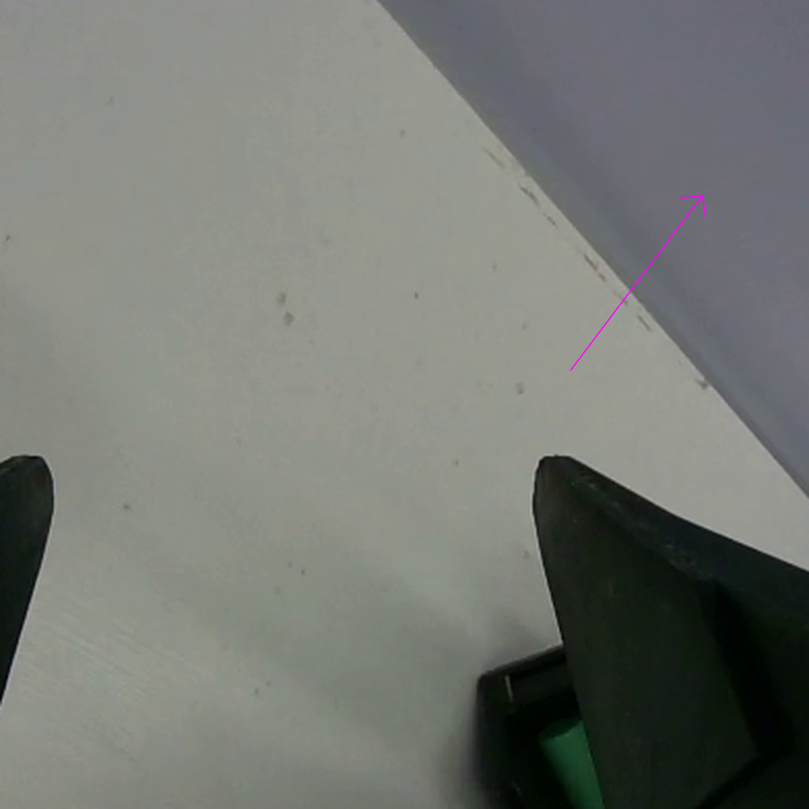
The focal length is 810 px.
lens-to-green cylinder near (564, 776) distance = 40 cm
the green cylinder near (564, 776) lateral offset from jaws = right: 13 cm
